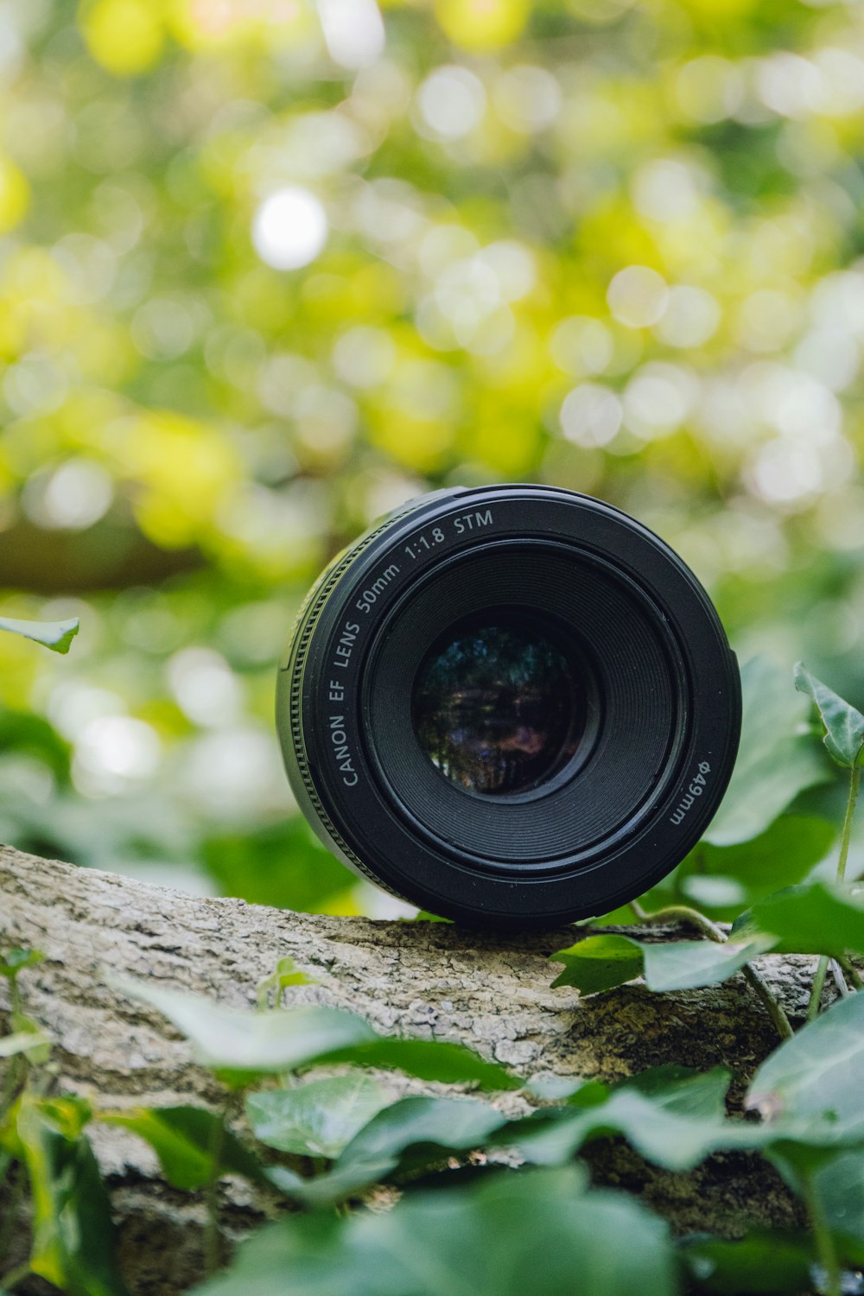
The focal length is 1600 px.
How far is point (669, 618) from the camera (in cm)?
26.0
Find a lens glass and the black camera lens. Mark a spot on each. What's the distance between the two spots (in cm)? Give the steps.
Lens glass: pixel (498, 707), depth ≈ 27.2 cm
Black camera lens: pixel (511, 708), depth ≈ 27.3 cm
Difference in the image plane ≈ 0.2 cm
Depth difference = 27.3 − 27.2 = 0.1 cm
Total distance = √(difference in the image plane² + depth difference²) = √(0.2² + 0.1²) = 0.2 cm
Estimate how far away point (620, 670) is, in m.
0.268
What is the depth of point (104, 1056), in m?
0.218
